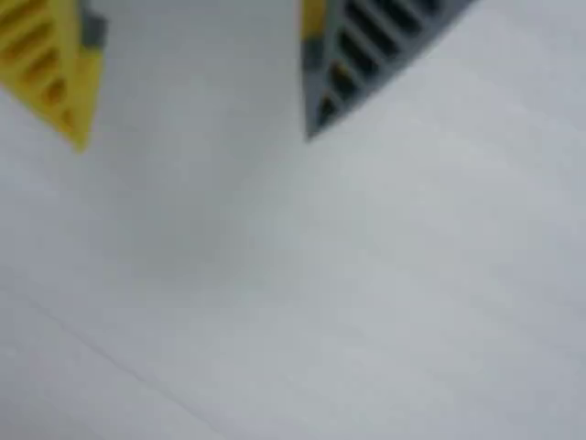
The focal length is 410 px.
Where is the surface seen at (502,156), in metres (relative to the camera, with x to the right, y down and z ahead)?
(0.140, -0.043, 0.278)

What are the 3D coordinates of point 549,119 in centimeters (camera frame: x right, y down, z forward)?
(16.7, -6.5, 26.9)

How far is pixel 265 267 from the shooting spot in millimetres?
298

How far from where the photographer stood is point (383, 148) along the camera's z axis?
11.28 inches

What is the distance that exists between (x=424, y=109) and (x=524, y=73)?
0.207 feet

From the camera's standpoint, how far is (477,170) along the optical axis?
0.918 ft

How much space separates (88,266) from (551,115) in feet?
1.113

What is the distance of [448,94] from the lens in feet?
0.896

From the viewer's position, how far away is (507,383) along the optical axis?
28.6 centimetres

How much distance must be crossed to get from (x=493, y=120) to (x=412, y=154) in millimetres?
56

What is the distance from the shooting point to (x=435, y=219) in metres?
0.287

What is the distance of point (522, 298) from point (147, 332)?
0.881ft

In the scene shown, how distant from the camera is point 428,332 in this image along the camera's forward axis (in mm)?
291

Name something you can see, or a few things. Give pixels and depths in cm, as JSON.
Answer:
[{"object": "white sheet", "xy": [320, 302], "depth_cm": 29.5}]

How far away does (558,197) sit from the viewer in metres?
0.274
